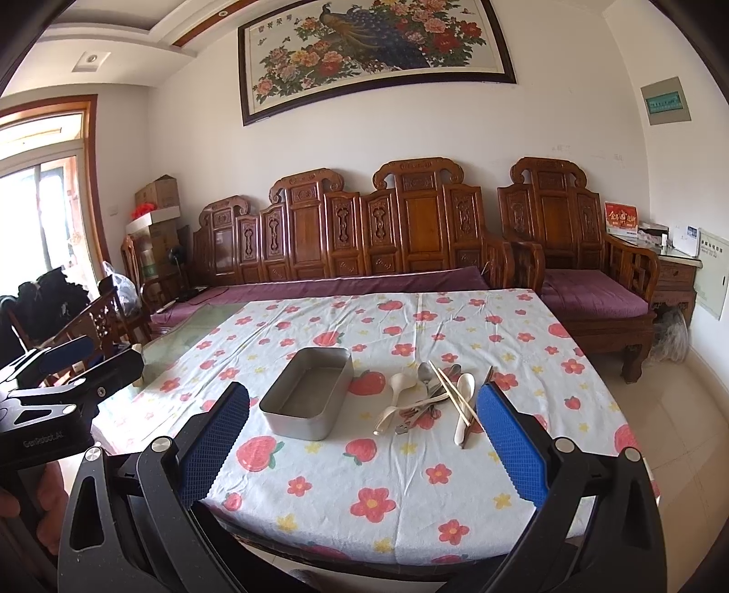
Seen from the camera, which is farther off, the surface at (496, 185) or the surface at (500, 263)? Answer: surface at (496, 185)
Does the surface at (304, 247) fall at a range of less than 0.79 m from the camera? (Y/N) Answer: N
From this vantage point, how far off is the surface at (495, 413) (m)? Leave out the unit. Answer: 0.1
Along the viewing direction, how far away is the surface at (158, 161) (m)? Leave out the unit. Answer: 1.8
distance camera the surface at (153, 345)
(Unit: m) Leave out the unit. Answer: 0.8
distance camera the surface at (222, 208)
(Unit: m) Leave out the unit. Answer: 1.8
